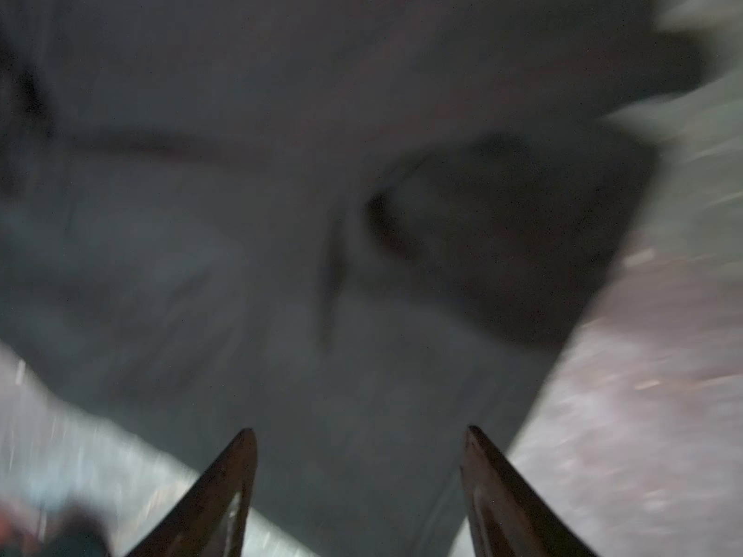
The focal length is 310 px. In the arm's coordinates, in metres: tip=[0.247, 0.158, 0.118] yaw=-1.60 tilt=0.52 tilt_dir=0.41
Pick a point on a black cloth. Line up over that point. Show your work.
Black cloth: pixel (281, 217)
Where the gripper would land: (391, 355)
Gap right in the image ≈ -0.070 m
Gap up in the image ≈ 0.082 m
Image right, in the arm's axes = (cos(yaw), sin(yaw)) = (cos(-1.60), sin(-1.60)) = (-0.029, -1.000)
Image up, in the arm's axes = (-sin(yaw), cos(yaw)) = (1.000, -0.029)
Move = gap right × image right + gap up × image up = -0.070 × (-0.029, -1.000) + 0.082 × (1.000, -0.029) = (0.084, 0.068) m
Goal = tip + move = (0.247, 0.158) + (0.084, 0.068) = (0.331, 0.226) m
Length of the move = √(0.084² + 0.068²) = 0.108 m
Already lined up (within 0.02 m)? 0.108 ≥ 0.02, so no
